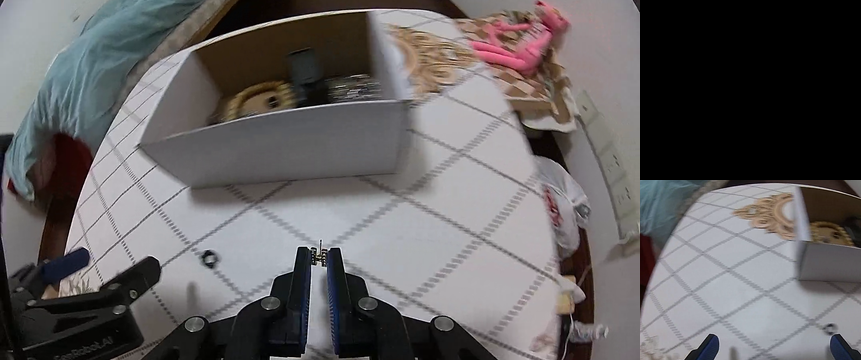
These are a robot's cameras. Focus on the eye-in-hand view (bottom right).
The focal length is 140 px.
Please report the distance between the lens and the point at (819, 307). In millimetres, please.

138 millimetres.

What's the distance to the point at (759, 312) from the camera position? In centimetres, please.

14.9 centimetres.

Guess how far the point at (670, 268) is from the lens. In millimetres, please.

218 millimetres.

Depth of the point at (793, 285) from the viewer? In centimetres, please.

15.9 centimetres.

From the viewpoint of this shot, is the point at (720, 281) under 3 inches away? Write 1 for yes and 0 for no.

0

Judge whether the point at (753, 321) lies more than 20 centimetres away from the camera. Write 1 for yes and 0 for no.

0

